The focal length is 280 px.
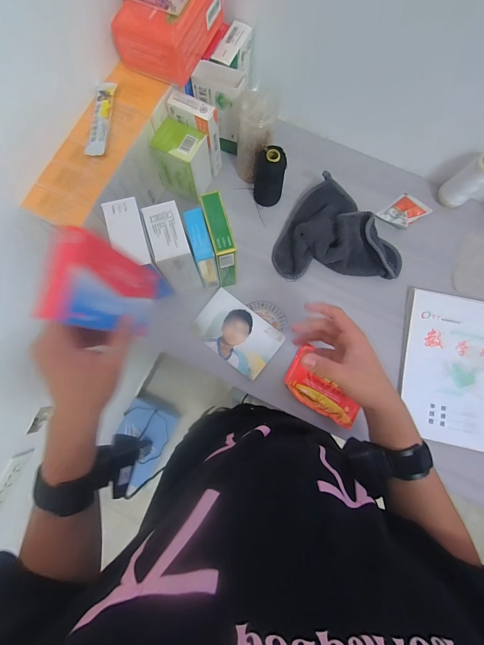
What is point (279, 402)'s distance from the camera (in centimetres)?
49.9

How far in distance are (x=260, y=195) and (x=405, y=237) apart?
0.970 ft

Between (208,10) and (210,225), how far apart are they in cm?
31.8

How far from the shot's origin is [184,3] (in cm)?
38.9

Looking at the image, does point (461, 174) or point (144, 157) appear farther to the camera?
point (461, 174)

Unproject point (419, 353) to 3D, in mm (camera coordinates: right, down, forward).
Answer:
(315, 55, 505)

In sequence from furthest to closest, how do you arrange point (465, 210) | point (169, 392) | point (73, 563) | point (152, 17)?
point (169, 392) > point (465, 210) > point (152, 17) > point (73, 563)

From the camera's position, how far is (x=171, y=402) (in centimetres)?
131.1

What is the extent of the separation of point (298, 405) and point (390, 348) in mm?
203

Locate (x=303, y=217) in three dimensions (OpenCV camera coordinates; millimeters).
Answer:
(119, -205, 553)

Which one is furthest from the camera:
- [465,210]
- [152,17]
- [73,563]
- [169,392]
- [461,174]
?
[169,392]

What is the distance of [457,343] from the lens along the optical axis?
0.512m

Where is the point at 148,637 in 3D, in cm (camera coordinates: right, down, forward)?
(-8.5, 28.4, 25.6)

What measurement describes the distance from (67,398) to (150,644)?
0.764ft

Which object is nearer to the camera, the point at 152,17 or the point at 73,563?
the point at 73,563

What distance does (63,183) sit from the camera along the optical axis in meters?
0.414

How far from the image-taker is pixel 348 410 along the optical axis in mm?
483

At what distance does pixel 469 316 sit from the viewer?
0.509 metres

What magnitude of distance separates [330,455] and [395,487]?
0.250 feet

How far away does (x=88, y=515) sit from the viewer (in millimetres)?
311

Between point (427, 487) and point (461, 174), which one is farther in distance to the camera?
point (461, 174)

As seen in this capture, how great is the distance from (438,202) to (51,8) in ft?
2.355

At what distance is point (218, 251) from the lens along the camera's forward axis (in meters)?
0.395
